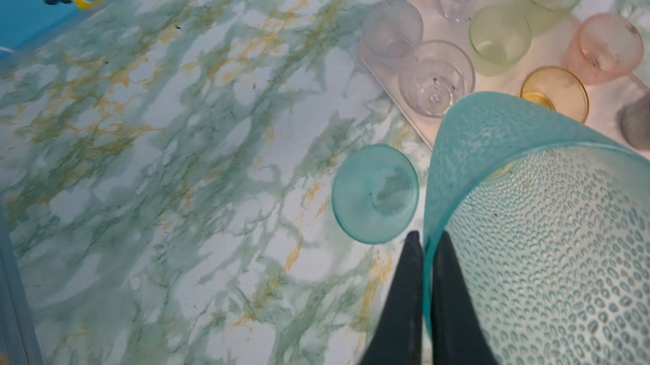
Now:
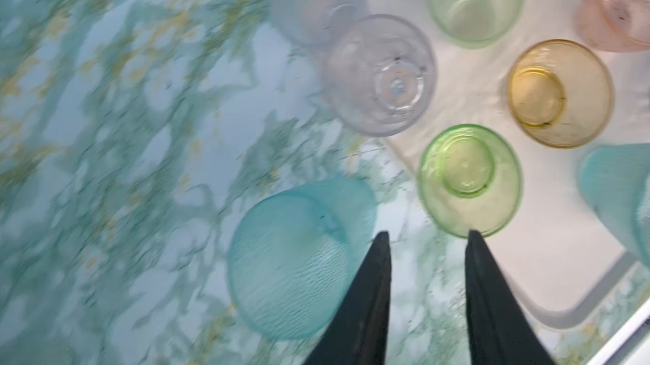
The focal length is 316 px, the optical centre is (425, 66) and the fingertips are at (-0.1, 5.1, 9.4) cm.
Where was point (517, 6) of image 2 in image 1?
[526, 44]
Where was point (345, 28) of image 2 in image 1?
[413, 49]
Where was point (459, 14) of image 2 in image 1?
[483, 51]
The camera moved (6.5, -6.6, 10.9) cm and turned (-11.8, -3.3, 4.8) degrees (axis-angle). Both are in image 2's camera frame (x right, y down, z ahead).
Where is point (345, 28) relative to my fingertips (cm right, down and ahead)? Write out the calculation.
In image 1: (413, 49)
Lens distortion: small
Without the rotation = (413, 49) rotated by (11.8, 3.3, -4.8) degrees = (427, -18)
Disparity in x = 427 - 345 = 82 px
Pixels from centre = 427 - 425 = 2 px
Depth = (focal length × move right - pixels from centre × move ahead) / disparity = (316 × 6.5 - 2 × 10.9) / 82 = (2054 - 21.8) / 82 = 2032.2 / 82 = 24.8 cm
Right of the camera ≈ -6.3 cm
Down from the camera ≈ -2.8 cm
Offset = (right, down, depth) - fingertips = (-6.3, -2.8, 24.8) - (-0.1, 5.1, 9.4) = (-6.2, -7.9, 15.4) cm
Between the fingers? no
